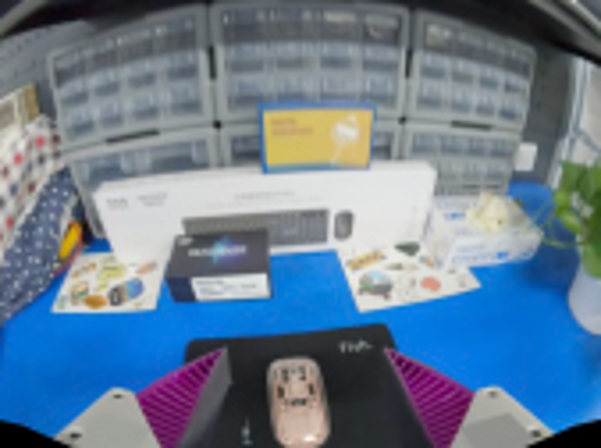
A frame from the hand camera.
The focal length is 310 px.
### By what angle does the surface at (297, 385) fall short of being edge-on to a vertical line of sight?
85°

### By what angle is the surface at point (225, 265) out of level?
5°

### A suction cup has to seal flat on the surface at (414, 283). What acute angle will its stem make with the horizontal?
88°

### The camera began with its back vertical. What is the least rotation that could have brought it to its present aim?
35°

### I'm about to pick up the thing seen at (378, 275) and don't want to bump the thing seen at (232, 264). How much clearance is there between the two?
4.5 in

